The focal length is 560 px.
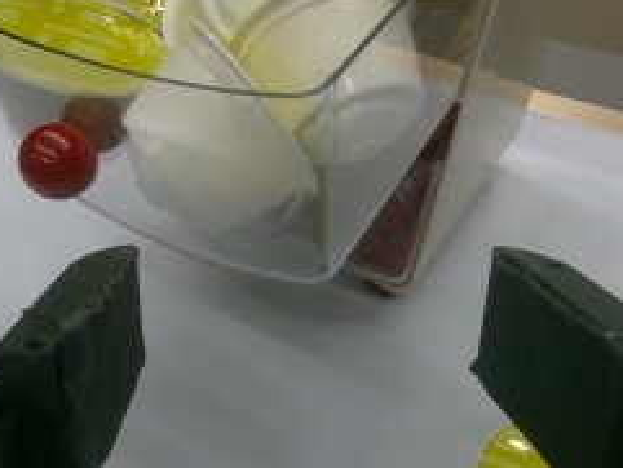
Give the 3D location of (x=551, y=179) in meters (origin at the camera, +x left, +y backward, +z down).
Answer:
(-0.139, -0.342, -0.032)

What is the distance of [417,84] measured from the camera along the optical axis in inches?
5.65

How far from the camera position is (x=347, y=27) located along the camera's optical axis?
0.438 feet

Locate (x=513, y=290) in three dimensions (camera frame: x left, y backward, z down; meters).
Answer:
(-0.031, -0.092, 0.009)

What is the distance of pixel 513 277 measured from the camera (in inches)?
3.60

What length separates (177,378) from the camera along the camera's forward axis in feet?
0.690

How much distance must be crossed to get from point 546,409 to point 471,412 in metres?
0.138

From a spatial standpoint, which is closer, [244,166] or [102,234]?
[244,166]

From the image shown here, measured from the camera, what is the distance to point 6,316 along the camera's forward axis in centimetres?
22.5

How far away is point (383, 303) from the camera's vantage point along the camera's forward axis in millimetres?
251

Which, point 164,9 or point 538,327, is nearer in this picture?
point 538,327

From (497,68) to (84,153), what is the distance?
0.481 feet

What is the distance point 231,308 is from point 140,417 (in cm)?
6.2

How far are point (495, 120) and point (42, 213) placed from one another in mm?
221

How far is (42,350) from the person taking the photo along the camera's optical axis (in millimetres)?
63

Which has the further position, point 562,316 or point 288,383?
point 288,383

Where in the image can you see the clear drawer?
(469, 127)

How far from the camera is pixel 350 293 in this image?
25.5 cm
